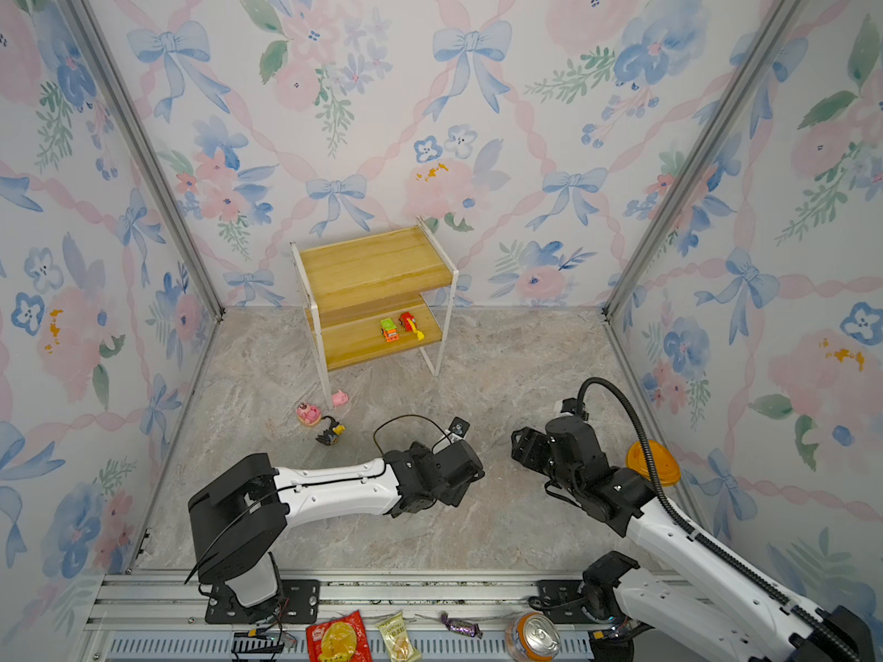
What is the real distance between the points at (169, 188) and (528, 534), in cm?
110.2
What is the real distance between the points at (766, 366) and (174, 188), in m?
1.283
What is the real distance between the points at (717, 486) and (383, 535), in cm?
70.7
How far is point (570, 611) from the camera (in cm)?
74.6
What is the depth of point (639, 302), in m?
1.153
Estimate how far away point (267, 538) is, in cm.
41.8
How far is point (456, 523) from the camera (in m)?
0.848
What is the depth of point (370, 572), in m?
0.805
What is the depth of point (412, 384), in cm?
106.9
